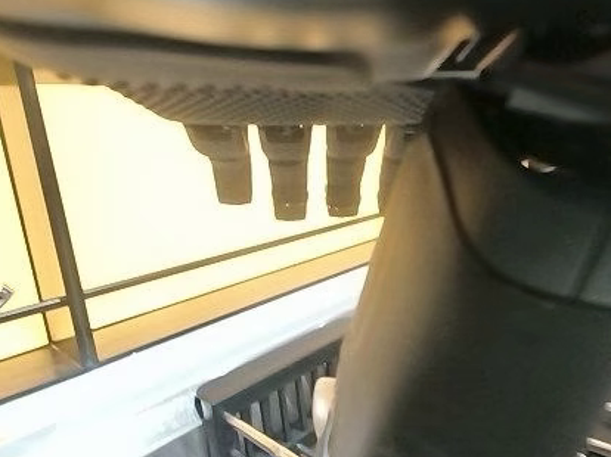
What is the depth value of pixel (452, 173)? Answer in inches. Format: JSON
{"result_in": 2.2}

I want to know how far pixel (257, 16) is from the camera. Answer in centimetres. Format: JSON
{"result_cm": 5.1}

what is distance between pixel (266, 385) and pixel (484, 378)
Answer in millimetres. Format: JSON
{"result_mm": 332}

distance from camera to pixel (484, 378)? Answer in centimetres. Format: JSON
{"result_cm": 6.1}

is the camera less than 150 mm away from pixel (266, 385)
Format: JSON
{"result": false}

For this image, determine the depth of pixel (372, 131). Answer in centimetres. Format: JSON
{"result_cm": 10.7}

